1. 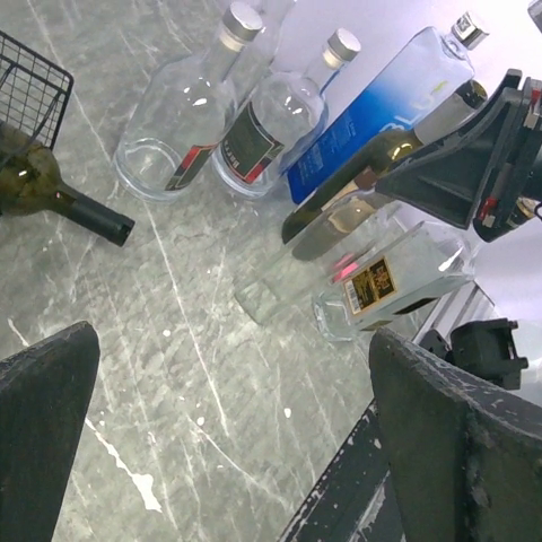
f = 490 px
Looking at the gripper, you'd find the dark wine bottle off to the right in this shot.
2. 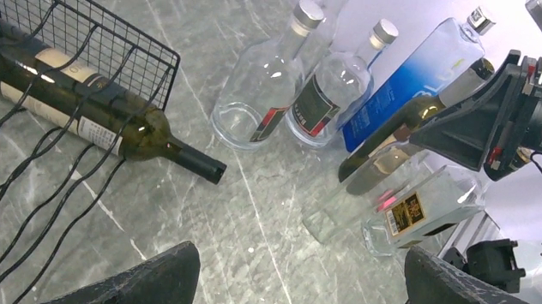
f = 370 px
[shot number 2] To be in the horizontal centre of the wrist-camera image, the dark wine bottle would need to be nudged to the left.
